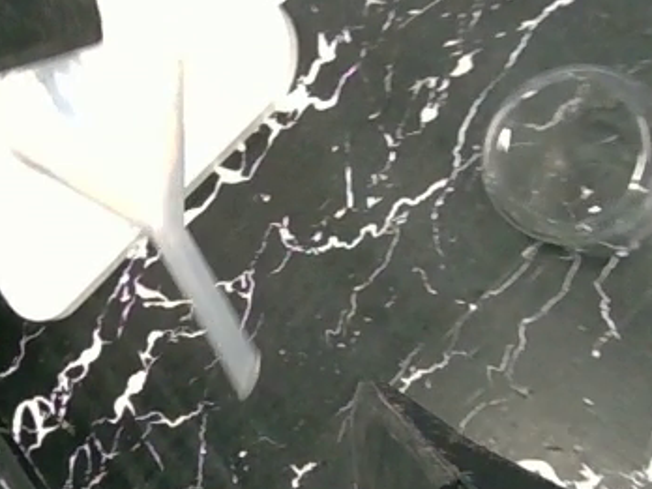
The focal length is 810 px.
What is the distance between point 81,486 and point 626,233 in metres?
0.29

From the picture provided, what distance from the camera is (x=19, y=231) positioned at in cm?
43.2

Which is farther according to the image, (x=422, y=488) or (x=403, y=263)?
(x=403, y=263)

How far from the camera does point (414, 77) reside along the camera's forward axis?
346 millimetres

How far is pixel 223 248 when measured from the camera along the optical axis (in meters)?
0.38

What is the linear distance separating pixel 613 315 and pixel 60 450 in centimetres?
28.7

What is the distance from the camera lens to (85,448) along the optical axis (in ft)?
1.37

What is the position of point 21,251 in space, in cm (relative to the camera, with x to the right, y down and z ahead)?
(-16.8, 0.4, 43.1)

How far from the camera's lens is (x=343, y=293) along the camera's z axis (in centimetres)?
35.5

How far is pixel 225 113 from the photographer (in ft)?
1.24

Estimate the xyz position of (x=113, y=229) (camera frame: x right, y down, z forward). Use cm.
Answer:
(-10.8, -0.8, 40.4)

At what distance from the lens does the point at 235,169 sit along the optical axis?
1.258ft

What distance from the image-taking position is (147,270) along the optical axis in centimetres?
40.4

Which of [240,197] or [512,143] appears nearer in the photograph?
[512,143]

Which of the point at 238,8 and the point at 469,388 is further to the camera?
the point at 238,8

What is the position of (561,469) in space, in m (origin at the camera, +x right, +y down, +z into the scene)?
(0.086, 0.084, 0.312)

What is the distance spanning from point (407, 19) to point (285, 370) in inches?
6.22

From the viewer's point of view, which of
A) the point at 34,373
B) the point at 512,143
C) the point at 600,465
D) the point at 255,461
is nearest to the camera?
the point at 600,465

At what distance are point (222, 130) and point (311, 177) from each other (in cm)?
4.9

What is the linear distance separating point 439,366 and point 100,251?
182mm

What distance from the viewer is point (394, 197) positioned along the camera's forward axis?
34.7 cm

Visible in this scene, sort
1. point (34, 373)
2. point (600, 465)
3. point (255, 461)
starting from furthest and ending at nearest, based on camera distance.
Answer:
point (34, 373), point (255, 461), point (600, 465)

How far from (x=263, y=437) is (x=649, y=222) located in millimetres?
183
